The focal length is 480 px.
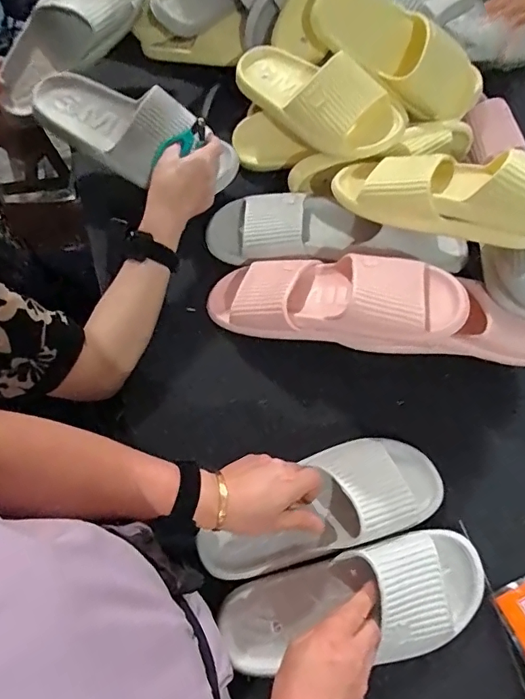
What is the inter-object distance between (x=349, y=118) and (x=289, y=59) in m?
0.146

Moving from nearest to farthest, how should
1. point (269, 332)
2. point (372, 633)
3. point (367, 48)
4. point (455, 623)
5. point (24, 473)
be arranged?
1. point (24, 473)
2. point (372, 633)
3. point (455, 623)
4. point (269, 332)
5. point (367, 48)

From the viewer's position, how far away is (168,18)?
0.761 meters

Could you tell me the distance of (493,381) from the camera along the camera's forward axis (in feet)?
1.986

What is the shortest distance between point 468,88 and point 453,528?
604 millimetres

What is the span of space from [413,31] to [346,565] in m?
0.681

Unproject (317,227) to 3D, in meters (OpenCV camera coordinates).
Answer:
(0.078, -0.171, 0.679)

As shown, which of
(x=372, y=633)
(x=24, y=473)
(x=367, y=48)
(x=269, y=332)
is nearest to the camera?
(x=24, y=473)

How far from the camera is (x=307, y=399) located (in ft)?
1.980

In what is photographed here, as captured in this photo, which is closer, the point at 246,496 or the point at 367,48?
the point at 246,496

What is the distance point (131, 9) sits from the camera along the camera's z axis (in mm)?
741

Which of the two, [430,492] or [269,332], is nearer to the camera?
[430,492]

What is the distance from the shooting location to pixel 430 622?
0.473 m

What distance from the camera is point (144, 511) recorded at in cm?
42.1

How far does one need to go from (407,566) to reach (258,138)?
1.986 feet

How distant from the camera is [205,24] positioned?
790 mm

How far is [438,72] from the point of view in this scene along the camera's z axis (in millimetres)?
657

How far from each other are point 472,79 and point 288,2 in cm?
28.6

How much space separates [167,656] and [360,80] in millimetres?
627

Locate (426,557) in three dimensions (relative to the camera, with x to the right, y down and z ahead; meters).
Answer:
(0.168, 0.213, 0.496)

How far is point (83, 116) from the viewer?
680mm

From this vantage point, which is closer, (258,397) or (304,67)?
(258,397)

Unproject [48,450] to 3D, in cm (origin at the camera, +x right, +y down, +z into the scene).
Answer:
(-17.2, 8.1, 38.8)
